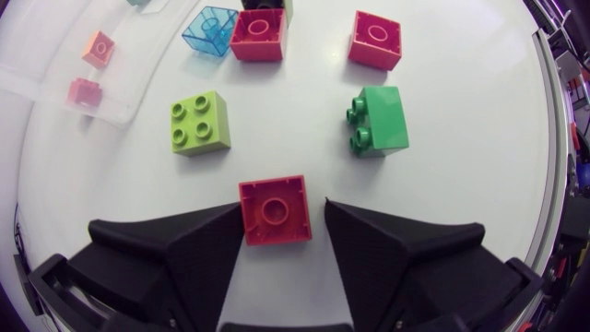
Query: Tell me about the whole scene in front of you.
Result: I'm looking at a white, rounded work surface with toy blocks in red, lime green, darker green and clear blue scattered over it. A see-through plastic container with a few more blocks in or behind it is at the upper left, and my black gripper fingers are at the bottom. Some dark, cluttered items can be seen past the edge of the surface on the right.
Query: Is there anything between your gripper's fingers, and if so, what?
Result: A red toy block with its hollow underside facing the camera is between the fingers.
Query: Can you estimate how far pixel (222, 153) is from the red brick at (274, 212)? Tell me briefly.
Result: It comes to 0.051 metres.
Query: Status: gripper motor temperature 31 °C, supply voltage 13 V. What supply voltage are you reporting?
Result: My supply voltage is 13 V.
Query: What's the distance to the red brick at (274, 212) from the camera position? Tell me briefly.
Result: Close to 0.100 metres.
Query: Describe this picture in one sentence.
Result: Several colourful toy building blocks lie on a white surface, with a black two-fingered gripper reaching in from the bottom of the view.
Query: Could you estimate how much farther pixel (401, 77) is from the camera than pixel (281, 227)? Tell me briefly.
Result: Something like 0.026 metres.
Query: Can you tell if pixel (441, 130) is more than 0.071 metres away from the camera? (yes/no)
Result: yes
